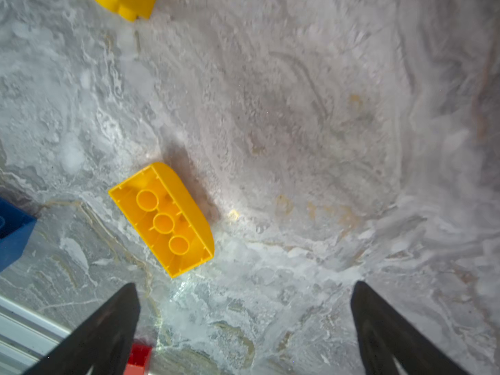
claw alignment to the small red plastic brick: left 84 mm; down 128 mm
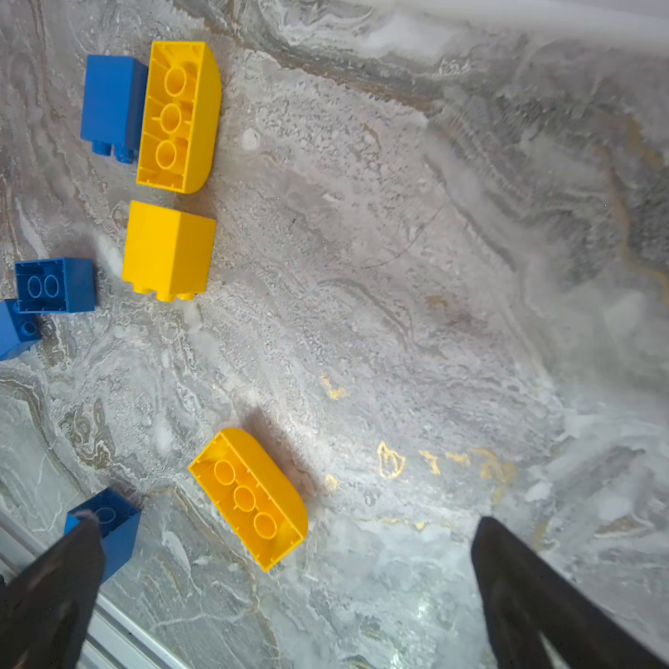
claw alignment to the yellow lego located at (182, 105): left 51 mm; up 97 mm
